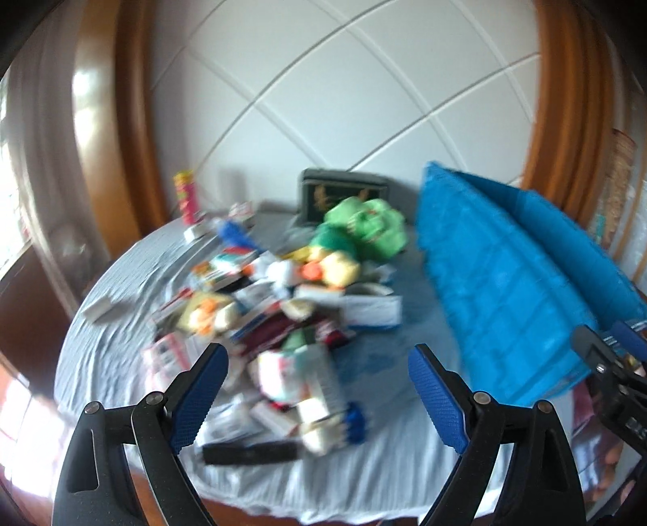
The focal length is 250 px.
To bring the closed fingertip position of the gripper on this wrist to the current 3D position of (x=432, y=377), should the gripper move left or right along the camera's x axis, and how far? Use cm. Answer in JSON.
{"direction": "right", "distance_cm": 4.5}

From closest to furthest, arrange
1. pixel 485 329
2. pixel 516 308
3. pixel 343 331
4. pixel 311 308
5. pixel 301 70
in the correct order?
pixel 516 308, pixel 485 329, pixel 343 331, pixel 311 308, pixel 301 70

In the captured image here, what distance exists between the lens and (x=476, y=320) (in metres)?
0.339

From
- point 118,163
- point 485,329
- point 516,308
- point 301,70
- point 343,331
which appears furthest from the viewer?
point 118,163

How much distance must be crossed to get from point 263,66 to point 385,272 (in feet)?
2.500

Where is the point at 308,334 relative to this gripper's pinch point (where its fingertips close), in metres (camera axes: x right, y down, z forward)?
(-0.016, 0.053, 0.238)

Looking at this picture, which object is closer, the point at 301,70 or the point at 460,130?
the point at 301,70

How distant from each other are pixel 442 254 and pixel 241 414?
483 mm

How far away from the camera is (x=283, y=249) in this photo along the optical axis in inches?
27.90

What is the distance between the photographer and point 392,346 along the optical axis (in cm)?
47.4

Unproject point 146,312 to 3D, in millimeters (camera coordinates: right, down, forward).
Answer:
(-421, 89, 499)

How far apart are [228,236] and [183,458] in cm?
58.8

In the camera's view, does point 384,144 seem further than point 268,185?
No

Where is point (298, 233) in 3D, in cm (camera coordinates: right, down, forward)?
(-5.8, -11.9, 68.4)

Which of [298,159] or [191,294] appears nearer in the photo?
[191,294]

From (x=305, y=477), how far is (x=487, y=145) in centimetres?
107.9

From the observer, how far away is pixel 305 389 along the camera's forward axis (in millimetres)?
316

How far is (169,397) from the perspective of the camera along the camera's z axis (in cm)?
6.9

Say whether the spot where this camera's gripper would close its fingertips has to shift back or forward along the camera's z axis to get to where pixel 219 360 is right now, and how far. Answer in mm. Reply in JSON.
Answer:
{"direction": "back", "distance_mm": 29}

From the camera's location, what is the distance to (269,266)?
54.5 centimetres

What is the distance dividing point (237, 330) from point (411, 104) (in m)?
0.836

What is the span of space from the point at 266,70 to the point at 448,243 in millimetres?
765

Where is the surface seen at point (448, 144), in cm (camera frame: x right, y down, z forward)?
(45.6, -46.5, 70.4)

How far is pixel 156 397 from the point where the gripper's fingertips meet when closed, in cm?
8.6

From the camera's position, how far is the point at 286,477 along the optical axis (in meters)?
0.274

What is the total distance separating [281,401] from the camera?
30.9cm

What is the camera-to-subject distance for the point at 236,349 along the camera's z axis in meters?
0.431
